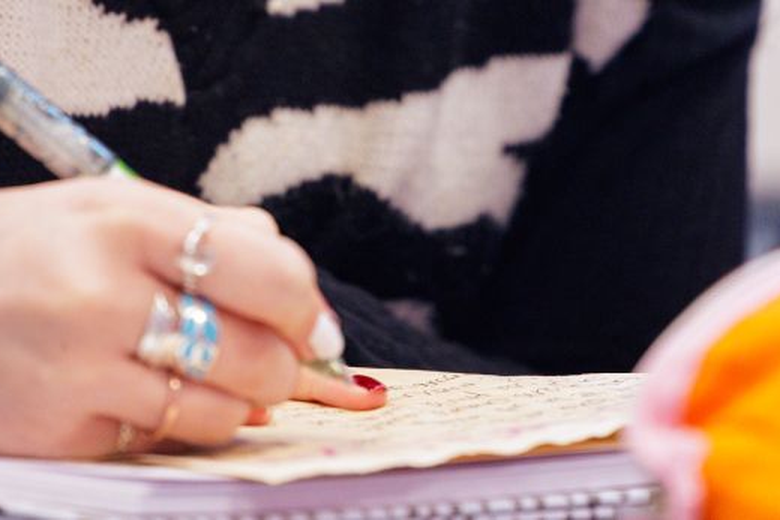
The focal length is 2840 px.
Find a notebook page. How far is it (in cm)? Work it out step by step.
Location: (420, 424)
Edges: (140, 462), (633, 394)
Apparent size = √((633 - 140)² + (462 - 394)²) = 498 px
Physical size ≈ 11.1 cm
Depth = focal length · physical size / apparent size = 2840 · 11.1 / 498 = 63.3 cm
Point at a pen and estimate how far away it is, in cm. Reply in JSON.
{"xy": [29, 120], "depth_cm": 66.0}
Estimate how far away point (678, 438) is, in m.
0.53
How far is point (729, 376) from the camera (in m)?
0.53
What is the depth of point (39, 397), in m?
0.60
